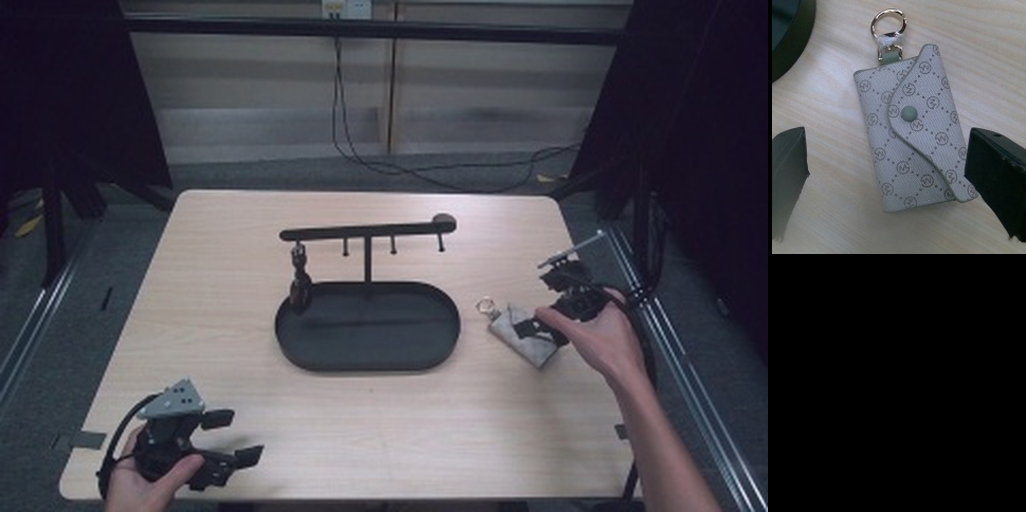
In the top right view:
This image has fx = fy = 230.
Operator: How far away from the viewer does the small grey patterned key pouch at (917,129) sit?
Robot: Approximately 6.0 inches.
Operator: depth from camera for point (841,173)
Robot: Around 6.9 inches.
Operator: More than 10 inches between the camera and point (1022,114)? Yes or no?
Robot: No.
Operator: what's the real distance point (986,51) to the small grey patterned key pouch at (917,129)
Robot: They're about 3.4 inches apart.
